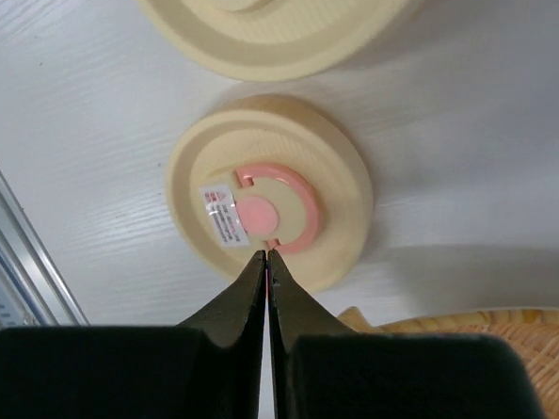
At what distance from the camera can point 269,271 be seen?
120 millimetres

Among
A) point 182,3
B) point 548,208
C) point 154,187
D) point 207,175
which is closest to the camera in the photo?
point 182,3

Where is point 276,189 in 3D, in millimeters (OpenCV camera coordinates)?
(-2, -10, 196)

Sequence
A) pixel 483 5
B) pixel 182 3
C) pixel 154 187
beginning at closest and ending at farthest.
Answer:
pixel 182 3 → pixel 483 5 → pixel 154 187

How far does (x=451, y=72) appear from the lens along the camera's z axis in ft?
0.532

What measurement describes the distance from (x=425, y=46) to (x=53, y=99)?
23.2cm

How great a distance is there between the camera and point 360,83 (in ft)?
0.578

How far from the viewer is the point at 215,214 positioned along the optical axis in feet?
0.717

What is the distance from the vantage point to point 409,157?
0.602 feet

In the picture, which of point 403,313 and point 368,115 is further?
point 403,313

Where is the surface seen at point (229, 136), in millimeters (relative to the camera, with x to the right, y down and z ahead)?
(-26, -38, 193)

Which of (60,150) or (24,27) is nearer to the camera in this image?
(24,27)

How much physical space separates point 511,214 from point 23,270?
394 millimetres

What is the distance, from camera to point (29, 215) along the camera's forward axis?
305 millimetres

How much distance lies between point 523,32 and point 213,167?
0.155m

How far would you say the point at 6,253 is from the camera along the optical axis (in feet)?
1.104

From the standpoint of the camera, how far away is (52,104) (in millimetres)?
245

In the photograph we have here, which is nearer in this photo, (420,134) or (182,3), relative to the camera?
(182,3)

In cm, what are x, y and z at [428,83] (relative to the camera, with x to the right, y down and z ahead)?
(6.8, -5.7, 16.7)

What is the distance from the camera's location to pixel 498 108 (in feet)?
0.532

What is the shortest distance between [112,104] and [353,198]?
0.161 metres

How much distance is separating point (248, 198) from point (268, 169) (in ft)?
0.075

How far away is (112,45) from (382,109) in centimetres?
15.8
